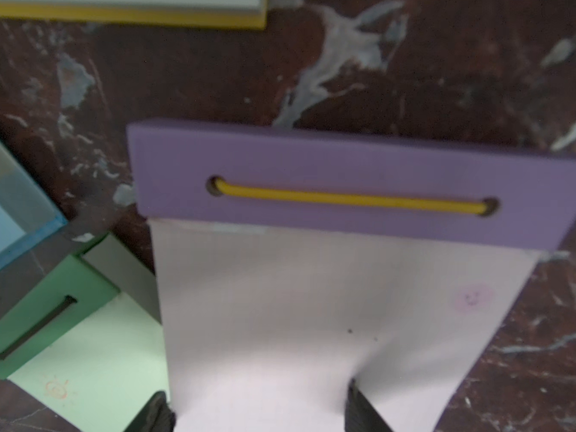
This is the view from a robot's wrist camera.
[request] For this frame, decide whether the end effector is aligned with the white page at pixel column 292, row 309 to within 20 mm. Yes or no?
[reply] no
